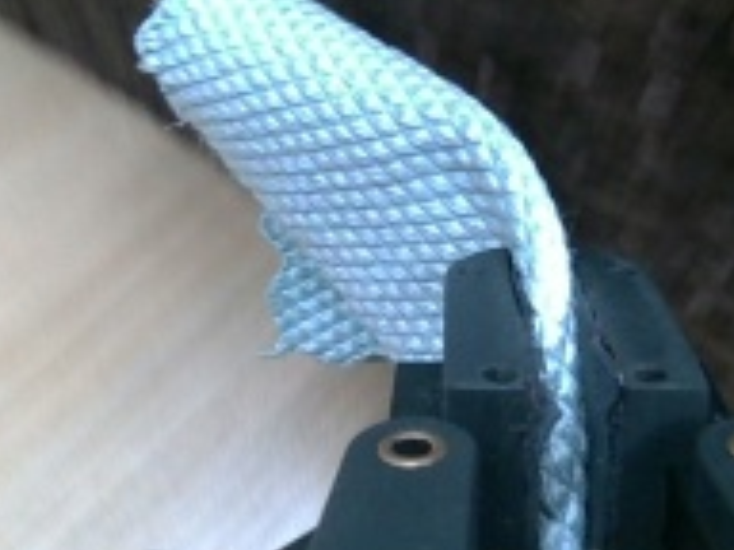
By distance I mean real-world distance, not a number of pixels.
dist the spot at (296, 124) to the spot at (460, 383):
0.05m
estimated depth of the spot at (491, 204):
0.10m
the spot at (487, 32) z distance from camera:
0.11m
